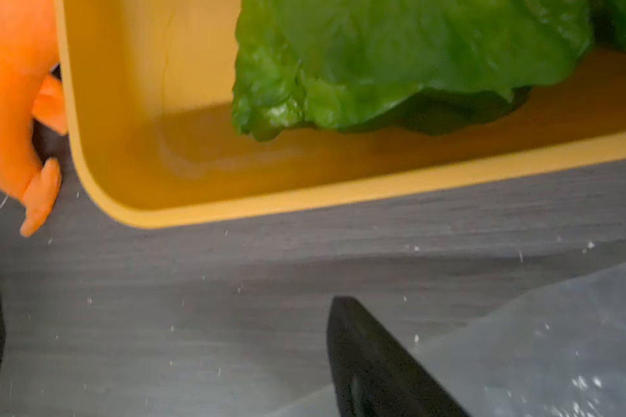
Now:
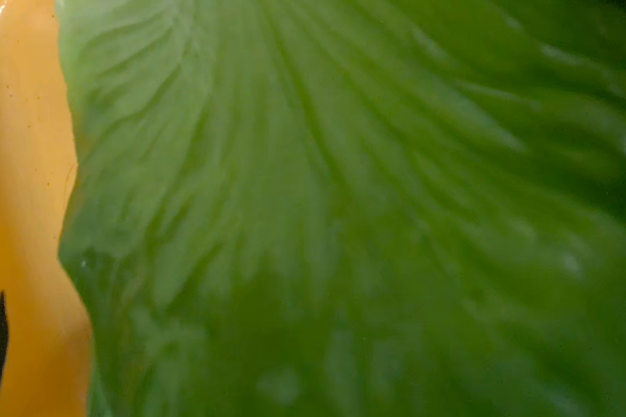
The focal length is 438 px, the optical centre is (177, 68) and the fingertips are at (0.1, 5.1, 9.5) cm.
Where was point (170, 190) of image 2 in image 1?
out of view
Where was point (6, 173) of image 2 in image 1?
[123, 5]
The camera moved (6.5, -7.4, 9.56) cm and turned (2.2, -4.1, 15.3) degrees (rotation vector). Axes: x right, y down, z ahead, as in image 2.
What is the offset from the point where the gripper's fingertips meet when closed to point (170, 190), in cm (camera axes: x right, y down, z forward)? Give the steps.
In image 1: out of view, so can't triangulate
Depth by eye: about 9.1 cm
Right of the camera = (x - centre x) * depth / focal length = (170 - 177) * 9.1 / 438 = -0.1 cm
Down from the camera = (y - centre y) * depth / focal length = (190 - 68) * 9.1 / 438 = 2.5 cm
Offset = (right, down, depth) - fingertips = (-0.1, 2.5, 9.1) - (0.1, 5.1, 9.5) = (-0.2, -2.6, -0.4) cm
Between the fingers? no
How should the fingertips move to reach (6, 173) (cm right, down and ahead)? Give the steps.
In image 1: (123, 5)
Lens distortion: small, but non-square pixels can throw off triangulation
Depth by eye: about 23.1 cm
Right of the camera: about -9.0 cm
Down from the camera: about 5.1 cm
Offset = (right, down, depth) - fingertips = (-9.0, 5.1, 23.1) - (0.1, 5.1, 9.5) = (-9.1, 0.0, 13.6) cm
Between the fingers? no
